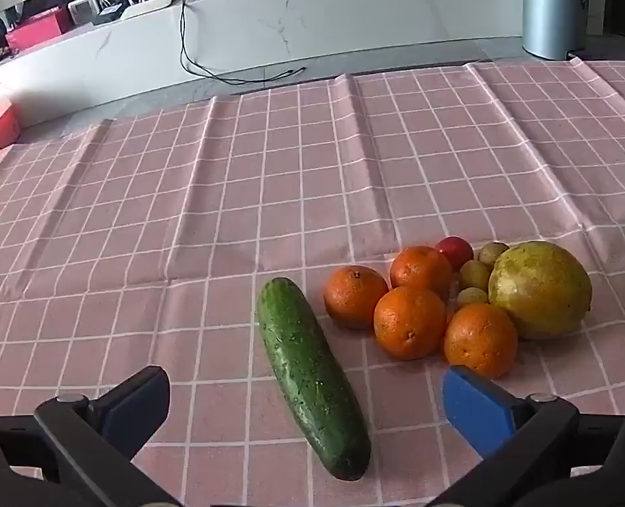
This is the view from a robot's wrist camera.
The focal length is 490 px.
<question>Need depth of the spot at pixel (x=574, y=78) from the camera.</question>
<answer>56.7 cm</answer>
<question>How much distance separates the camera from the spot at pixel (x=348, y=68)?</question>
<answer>160.8 cm</answer>
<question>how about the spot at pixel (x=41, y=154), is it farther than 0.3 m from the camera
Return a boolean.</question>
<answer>true</answer>
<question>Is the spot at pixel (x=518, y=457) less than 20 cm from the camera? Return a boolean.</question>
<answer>true</answer>
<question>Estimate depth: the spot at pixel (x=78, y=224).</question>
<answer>48.6 cm</answer>
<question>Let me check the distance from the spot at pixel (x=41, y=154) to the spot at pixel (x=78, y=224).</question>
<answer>23.5 cm</answer>
